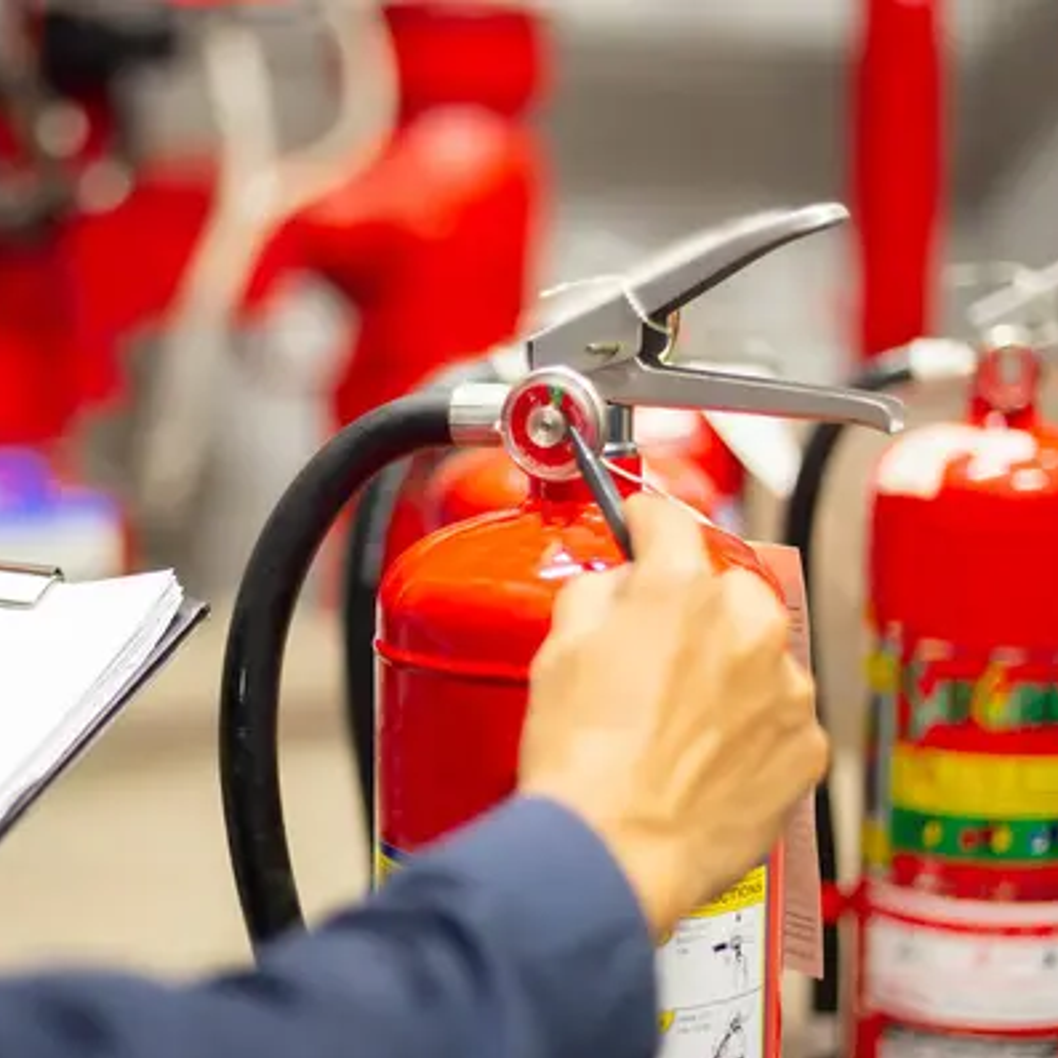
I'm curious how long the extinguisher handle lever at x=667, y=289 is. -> 0.14 m
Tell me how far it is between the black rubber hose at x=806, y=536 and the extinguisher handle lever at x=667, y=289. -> 0.30 m
